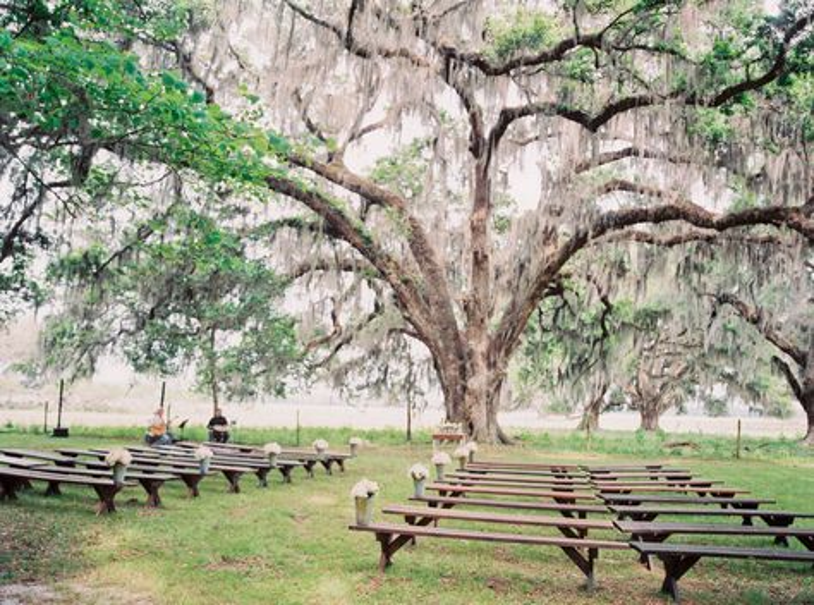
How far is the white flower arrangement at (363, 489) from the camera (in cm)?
591.0
